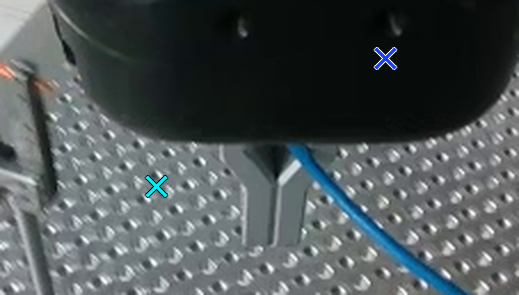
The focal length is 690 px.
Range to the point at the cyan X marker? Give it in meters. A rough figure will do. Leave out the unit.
0.41

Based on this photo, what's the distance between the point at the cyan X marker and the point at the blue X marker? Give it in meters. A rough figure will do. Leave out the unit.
0.33

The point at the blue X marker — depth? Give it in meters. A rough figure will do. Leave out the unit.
0.09

